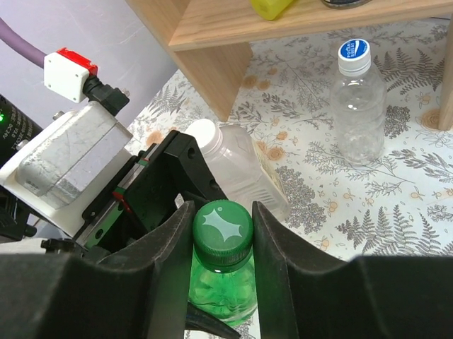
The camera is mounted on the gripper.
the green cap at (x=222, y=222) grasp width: 3 centimeters
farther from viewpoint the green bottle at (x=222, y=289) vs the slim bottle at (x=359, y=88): the slim bottle
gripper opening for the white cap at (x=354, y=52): 3 centimeters
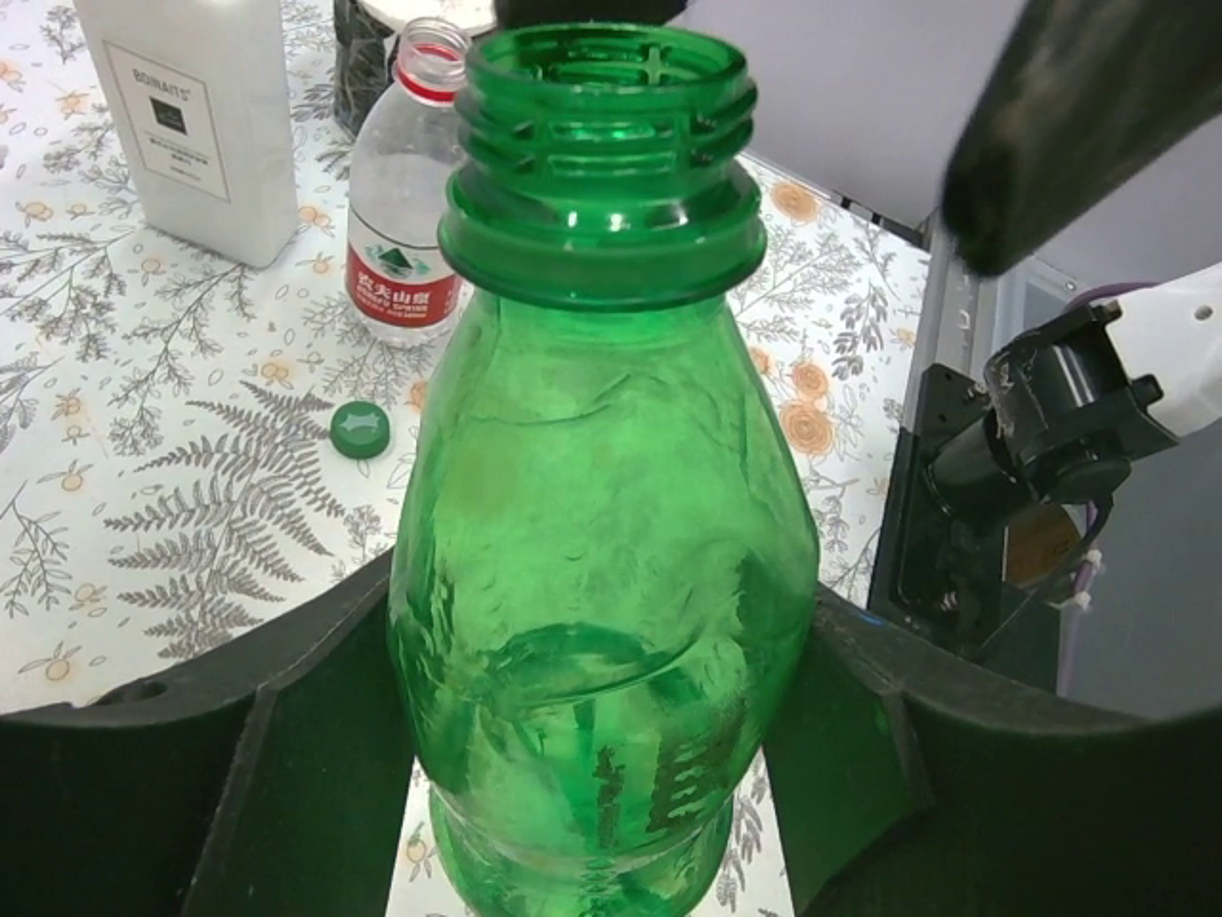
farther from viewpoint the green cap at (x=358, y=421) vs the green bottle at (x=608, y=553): the green cap
